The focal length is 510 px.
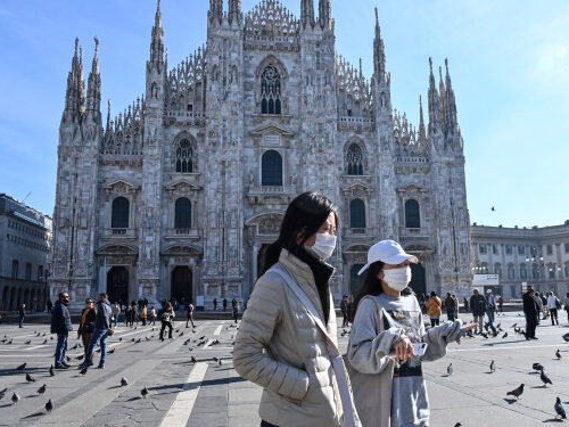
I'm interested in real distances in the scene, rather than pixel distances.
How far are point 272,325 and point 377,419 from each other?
1.21 meters

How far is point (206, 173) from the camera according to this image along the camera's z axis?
3454 centimetres

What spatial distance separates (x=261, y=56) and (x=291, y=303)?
1439 inches

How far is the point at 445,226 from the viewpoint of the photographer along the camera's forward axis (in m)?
36.0

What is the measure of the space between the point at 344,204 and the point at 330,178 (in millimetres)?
2336

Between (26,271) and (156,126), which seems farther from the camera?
(26,271)

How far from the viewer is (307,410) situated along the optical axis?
2.46 meters

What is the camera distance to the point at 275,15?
38.3 meters

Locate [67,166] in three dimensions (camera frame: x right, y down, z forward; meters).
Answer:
(-14.06, -3.04, 33.92)

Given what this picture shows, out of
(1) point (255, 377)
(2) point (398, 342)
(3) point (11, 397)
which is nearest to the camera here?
(1) point (255, 377)

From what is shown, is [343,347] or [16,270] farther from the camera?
[16,270]

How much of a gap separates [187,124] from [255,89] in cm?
554

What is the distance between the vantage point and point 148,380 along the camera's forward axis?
9.14 m

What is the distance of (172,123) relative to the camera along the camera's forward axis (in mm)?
35345

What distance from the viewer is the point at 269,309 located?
2537mm

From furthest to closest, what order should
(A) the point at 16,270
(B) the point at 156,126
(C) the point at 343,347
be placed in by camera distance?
(A) the point at 16,270 > (B) the point at 156,126 > (C) the point at 343,347

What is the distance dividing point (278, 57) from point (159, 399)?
32.9 m

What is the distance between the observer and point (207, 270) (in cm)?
3337

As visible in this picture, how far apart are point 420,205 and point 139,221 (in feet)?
65.5

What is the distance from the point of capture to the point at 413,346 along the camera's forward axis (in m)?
2.99

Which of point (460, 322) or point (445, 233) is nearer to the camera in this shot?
point (460, 322)

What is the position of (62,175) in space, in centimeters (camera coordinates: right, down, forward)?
(-1435, -243, 3375)

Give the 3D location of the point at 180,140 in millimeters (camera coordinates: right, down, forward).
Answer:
(-7192, -5053, 35692)
